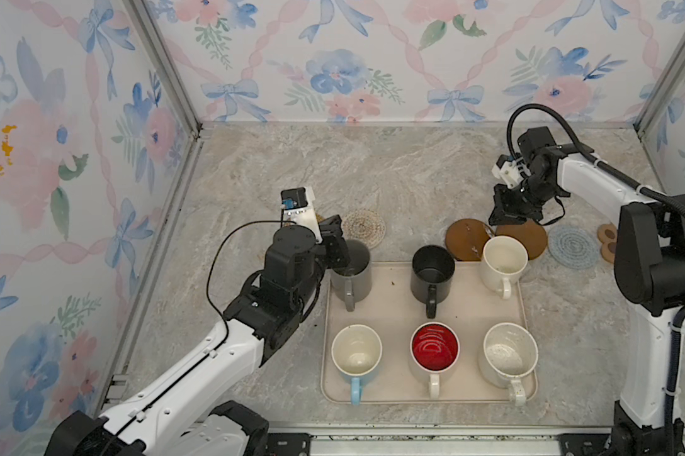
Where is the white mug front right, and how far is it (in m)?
(509, 351), 0.853 m
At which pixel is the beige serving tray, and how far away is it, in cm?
(471, 308), 91.8 cm
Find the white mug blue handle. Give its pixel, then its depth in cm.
(356, 351), 84.4 cm
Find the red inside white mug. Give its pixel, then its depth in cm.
(435, 346), 85.4 cm
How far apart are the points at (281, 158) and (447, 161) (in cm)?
41.1
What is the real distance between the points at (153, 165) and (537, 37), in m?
0.93
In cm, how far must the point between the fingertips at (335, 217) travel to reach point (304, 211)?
11.5
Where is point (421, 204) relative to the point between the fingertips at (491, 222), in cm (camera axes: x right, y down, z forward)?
-14.4, -3.3, 7.3
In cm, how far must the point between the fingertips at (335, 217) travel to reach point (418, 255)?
17.6
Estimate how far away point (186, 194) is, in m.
1.12
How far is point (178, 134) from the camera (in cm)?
121.3
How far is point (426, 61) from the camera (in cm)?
111.5
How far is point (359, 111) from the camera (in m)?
1.24
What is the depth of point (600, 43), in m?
1.07
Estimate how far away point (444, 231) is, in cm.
102.8
